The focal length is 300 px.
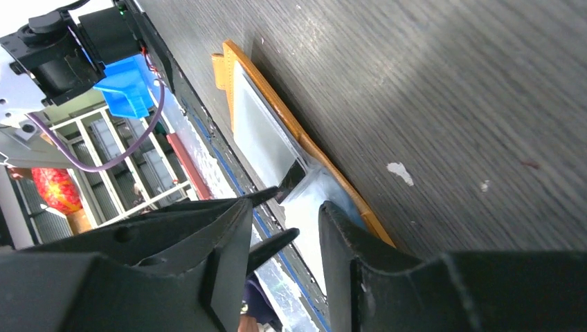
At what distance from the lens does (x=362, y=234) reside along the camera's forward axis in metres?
0.10

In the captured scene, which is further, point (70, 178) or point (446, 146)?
point (70, 178)

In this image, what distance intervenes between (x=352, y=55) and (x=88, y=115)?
4855 millimetres

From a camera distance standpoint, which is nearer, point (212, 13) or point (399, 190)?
point (399, 190)

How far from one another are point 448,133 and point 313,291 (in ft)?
0.84

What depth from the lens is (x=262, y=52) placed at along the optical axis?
0.452 ft

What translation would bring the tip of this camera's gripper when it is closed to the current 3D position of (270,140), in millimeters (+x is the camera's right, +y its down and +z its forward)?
(-7, -33, 4)

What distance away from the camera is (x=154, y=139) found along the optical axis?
13.114ft

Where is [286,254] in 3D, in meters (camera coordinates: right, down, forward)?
(-0.003, 0.087, 0.309)

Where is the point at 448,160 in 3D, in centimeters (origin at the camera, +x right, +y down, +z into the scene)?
(4.0, -0.2, 7.6)

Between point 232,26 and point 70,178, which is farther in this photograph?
point 70,178

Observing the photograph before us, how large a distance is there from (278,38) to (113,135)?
180.06 inches

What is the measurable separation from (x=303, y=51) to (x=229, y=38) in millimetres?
72

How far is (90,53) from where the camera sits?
37.7 centimetres

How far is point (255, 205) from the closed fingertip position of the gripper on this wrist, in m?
0.02

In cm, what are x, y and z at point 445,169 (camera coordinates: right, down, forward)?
(4.1, 0.0, 7.8)

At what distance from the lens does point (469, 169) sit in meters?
0.07

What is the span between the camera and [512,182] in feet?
0.21

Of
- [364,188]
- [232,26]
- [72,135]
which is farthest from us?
[72,135]

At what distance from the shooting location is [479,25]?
0.180ft

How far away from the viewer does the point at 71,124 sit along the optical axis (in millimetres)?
3970

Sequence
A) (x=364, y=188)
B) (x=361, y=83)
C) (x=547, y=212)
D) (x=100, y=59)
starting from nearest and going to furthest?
(x=547, y=212), (x=361, y=83), (x=364, y=188), (x=100, y=59)

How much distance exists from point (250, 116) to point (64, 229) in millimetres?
4200

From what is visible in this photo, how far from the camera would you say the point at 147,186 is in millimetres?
3756

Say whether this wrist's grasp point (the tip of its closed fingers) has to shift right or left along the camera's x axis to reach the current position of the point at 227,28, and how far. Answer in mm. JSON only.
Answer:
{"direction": "left", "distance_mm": 30}

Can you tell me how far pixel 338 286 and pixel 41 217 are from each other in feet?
14.66

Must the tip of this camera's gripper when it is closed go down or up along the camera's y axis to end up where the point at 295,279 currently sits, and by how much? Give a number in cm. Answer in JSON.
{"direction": "down", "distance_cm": 10.2}
